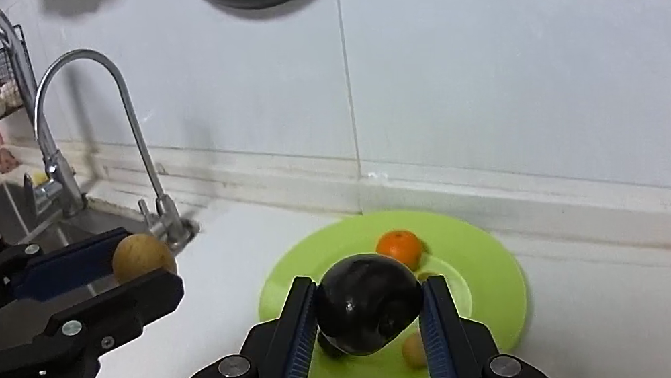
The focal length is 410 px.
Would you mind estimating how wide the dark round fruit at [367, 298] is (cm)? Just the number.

3.1

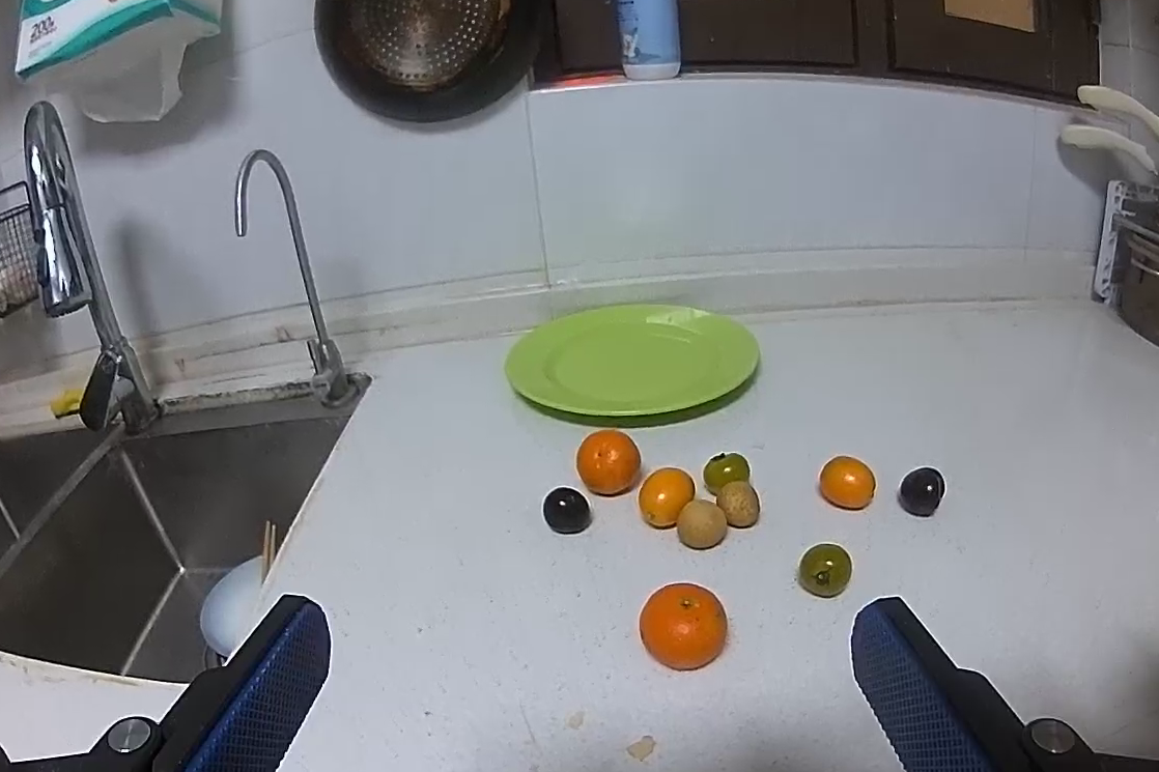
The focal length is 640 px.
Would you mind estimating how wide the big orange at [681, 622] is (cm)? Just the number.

4.0

